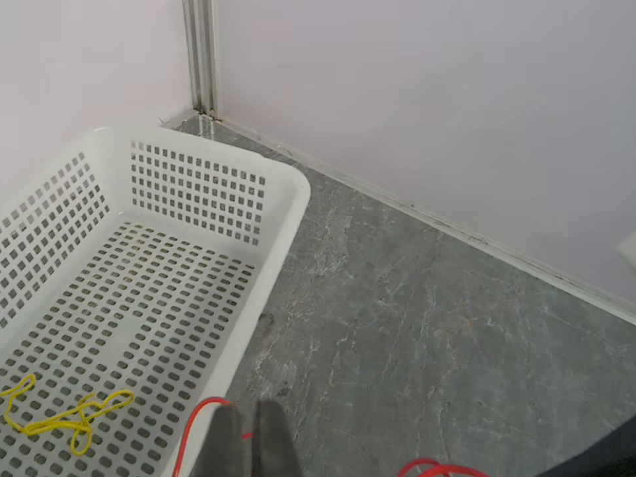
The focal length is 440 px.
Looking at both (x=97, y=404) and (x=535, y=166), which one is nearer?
(x=97, y=404)

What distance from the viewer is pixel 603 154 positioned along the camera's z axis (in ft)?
1.61

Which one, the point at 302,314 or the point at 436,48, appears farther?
the point at 436,48

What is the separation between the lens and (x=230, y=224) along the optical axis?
47.5 centimetres

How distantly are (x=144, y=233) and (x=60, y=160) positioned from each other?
0.392 ft

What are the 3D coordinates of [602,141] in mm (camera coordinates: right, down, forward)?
(271, -93, 483)

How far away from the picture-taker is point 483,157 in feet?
1.80

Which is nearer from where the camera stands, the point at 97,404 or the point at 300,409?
the point at 97,404

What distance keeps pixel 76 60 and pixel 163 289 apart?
0.29 metres

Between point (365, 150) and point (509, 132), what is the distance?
0.18 meters

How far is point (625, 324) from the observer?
49.5cm

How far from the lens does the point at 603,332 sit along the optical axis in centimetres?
48.5

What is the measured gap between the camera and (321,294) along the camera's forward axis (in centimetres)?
47.2

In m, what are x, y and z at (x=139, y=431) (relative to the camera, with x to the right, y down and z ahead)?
(-0.145, 0.144, 0.358)

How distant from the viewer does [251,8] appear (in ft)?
1.90

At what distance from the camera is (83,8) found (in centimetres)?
46.7

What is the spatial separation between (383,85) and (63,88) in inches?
15.75
